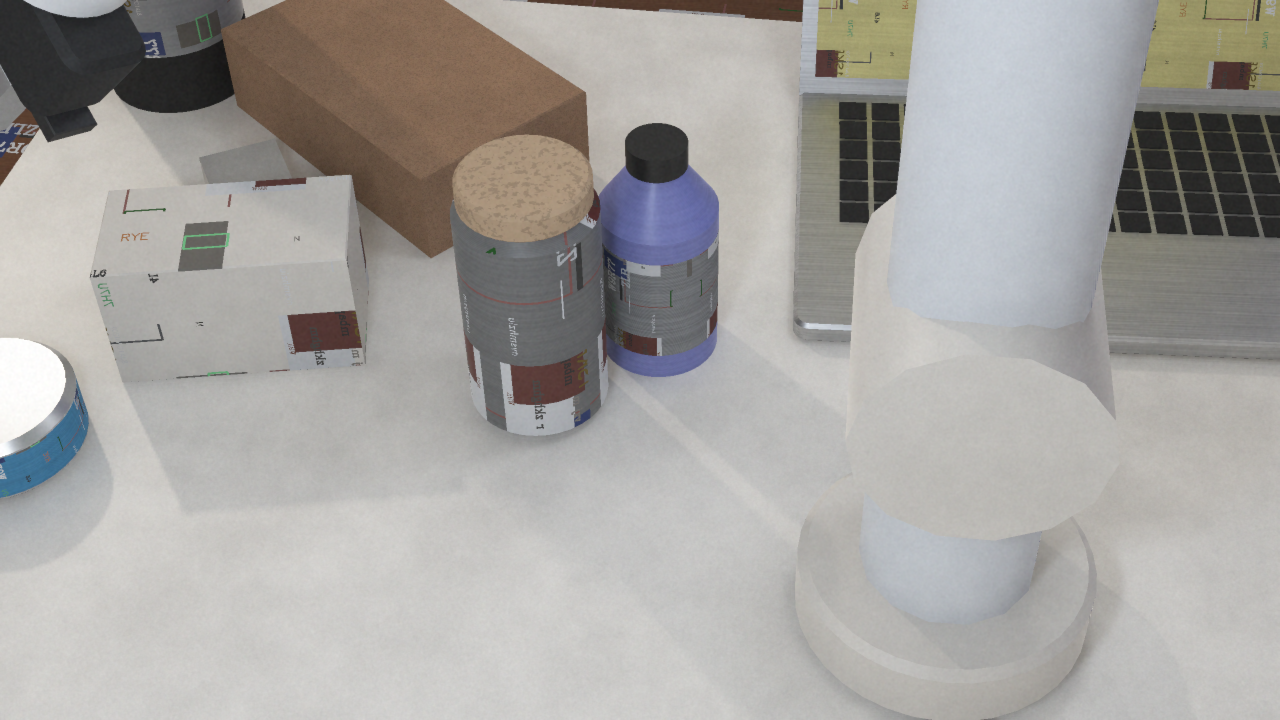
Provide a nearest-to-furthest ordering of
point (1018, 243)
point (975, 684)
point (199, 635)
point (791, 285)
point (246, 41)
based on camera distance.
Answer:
point (1018, 243), point (975, 684), point (199, 635), point (791, 285), point (246, 41)

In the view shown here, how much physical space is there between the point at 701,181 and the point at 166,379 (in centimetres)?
29.3

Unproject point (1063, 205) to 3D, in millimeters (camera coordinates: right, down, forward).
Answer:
(140, -51, 579)

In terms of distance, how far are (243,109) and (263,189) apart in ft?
0.622

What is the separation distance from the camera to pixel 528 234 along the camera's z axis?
0.770m

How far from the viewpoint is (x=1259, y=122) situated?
3.332ft

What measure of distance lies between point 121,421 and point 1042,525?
465 mm

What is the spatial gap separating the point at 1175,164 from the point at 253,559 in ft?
1.814

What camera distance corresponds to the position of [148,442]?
0.865 metres

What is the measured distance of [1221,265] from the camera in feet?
3.041

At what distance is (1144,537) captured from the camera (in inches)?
31.85

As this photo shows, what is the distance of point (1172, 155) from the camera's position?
39.22 inches

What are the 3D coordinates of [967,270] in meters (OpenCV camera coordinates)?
(0.112, -0.031, 0.601)

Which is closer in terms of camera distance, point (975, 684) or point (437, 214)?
point (975, 684)

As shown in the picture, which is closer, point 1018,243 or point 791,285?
point 1018,243

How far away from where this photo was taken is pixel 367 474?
2.778ft

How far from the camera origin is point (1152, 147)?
1.000m
